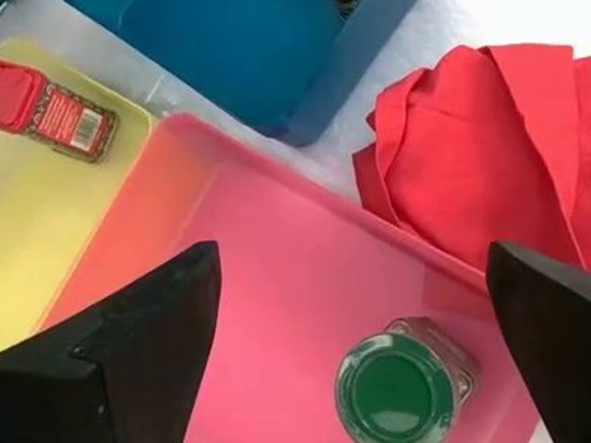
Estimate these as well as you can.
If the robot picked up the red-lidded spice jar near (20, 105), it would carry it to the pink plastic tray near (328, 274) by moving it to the right in the frame.
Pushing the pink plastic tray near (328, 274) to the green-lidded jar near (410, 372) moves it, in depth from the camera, closer
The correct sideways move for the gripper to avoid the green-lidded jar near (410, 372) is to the left.
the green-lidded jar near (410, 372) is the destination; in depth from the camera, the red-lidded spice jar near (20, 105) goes closer
